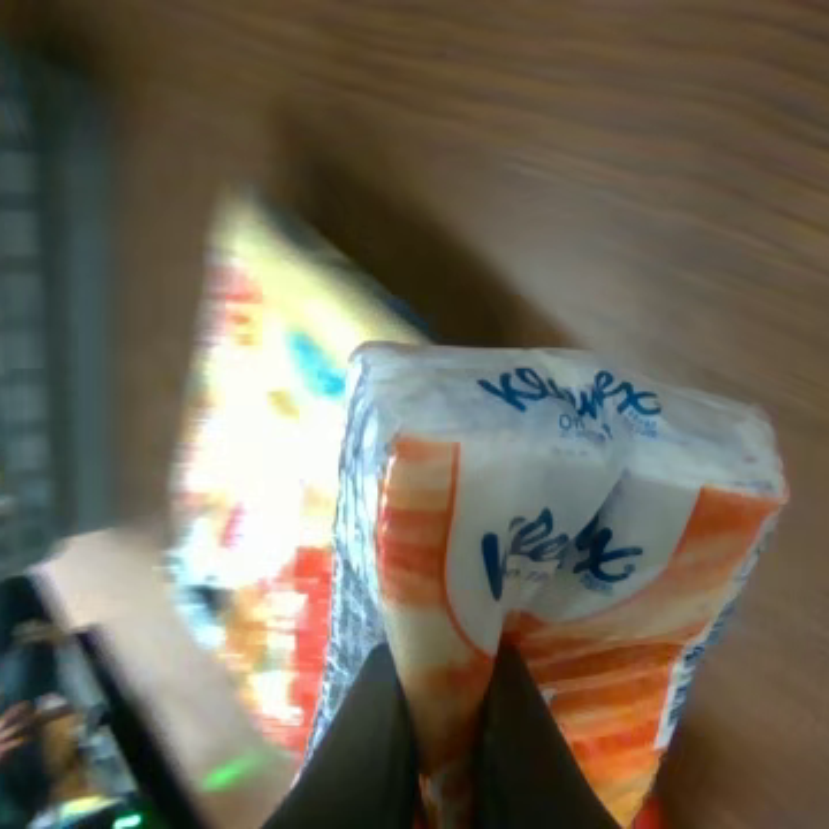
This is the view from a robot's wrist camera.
Lining up the fingers on the snack bag at x=563, y=487 means moving them 1.2cm right and 3.3cm up.
